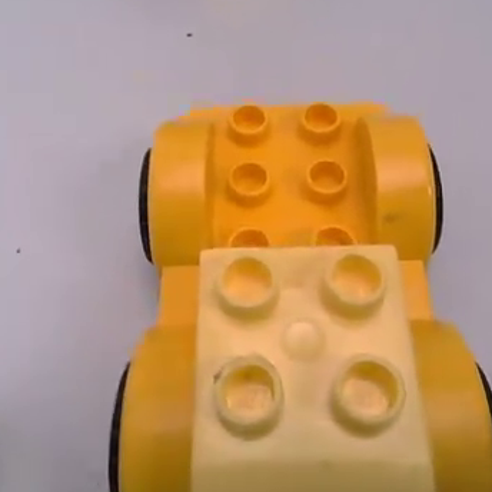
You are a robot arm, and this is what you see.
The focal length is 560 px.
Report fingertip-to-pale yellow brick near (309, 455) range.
23mm

